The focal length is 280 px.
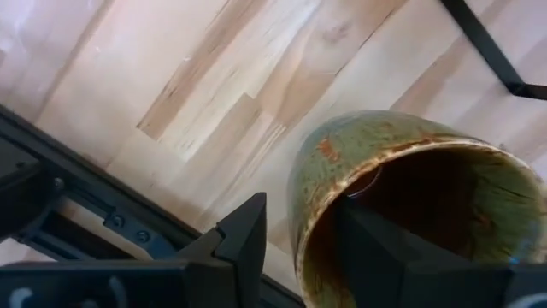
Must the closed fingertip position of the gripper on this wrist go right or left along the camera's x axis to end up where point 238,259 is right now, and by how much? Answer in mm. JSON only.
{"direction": "left", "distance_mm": 18}

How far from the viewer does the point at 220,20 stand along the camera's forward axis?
0.176 meters

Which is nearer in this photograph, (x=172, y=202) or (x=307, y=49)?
(x=307, y=49)

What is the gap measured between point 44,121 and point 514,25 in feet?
1.088

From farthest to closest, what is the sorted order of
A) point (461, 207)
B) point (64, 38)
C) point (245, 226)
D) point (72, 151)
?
point (72, 151) > point (64, 38) > point (461, 207) > point (245, 226)

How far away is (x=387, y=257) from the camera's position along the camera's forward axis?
6.5 cm

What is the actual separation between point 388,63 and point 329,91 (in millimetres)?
45

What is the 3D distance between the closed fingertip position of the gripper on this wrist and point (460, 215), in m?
0.083

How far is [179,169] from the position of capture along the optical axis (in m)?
0.212

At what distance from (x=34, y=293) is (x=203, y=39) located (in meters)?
0.173

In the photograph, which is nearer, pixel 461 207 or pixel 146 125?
pixel 461 207

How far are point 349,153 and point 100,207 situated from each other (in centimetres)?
18.3

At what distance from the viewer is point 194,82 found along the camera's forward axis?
0.189 metres

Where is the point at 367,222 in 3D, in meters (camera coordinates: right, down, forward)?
(0.026, 0.019, 0.079)

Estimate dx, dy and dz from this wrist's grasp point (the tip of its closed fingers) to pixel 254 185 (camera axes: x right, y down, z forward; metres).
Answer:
(-0.027, 0.004, 0.111)

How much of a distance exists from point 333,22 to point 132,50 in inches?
5.23

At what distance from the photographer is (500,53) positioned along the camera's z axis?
192mm

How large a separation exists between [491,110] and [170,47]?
0.237 metres

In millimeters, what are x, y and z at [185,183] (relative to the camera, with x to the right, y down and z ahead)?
(-71, 21, 217)

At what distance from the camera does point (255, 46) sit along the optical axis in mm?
183

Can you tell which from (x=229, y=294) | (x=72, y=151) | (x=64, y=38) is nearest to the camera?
(x=229, y=294)

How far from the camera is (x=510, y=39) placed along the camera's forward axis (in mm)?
190

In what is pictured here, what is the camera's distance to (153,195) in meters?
0.219

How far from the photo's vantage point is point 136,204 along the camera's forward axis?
8.02 inches

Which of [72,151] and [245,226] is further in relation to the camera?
[72,151]

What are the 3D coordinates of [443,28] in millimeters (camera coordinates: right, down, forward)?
(113, -86, 185)

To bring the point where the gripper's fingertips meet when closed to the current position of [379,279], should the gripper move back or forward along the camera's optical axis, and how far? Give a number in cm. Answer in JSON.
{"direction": "back", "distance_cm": 4.0}
